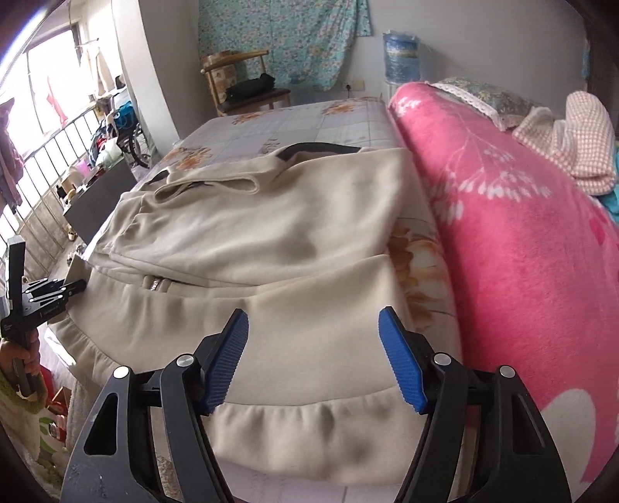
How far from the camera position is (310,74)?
4.667 feet

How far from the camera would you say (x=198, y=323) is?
0.567ft

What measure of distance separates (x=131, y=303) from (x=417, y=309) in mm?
266

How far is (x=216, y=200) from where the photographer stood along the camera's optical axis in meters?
0.28

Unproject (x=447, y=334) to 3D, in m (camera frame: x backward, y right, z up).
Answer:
(-0.139, 0.090, -0.055)

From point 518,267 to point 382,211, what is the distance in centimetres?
12.9

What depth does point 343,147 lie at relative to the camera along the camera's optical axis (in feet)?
0.97

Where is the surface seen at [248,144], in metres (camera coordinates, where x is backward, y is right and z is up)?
(-0.434, -0.137, 0.224)

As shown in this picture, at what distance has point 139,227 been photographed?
277mm

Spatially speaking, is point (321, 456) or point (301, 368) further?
point (301, 368)

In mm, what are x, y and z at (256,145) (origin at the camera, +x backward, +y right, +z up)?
(-423, -118, 214)

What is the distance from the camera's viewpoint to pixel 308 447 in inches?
3.98

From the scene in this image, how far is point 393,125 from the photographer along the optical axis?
39.4cm

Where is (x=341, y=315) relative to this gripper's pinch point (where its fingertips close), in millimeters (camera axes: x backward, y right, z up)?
(-25, 16, -4)

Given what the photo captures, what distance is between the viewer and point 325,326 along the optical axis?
0.15 metres

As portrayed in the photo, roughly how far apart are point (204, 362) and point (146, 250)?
0.778 feet

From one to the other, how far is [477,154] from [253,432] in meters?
0.38

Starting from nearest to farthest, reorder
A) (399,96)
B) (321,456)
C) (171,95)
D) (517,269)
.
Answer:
(321,456) < (517,269) < (399,96) < (171,95)

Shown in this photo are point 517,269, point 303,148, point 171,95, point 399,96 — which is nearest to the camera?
point 517,269

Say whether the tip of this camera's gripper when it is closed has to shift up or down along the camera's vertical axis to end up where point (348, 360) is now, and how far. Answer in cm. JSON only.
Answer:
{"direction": "down", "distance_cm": 3.2}

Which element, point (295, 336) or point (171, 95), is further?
point (171, 95)

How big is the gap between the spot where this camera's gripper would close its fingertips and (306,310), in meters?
0.03

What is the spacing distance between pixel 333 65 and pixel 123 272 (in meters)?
1.84

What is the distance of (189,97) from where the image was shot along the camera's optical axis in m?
1.33

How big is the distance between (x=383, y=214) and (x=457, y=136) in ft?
0.79

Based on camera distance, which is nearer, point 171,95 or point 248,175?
point 248,175

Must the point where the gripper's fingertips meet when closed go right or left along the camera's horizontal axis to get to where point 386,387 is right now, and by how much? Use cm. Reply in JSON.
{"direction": "right", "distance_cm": 4.1}
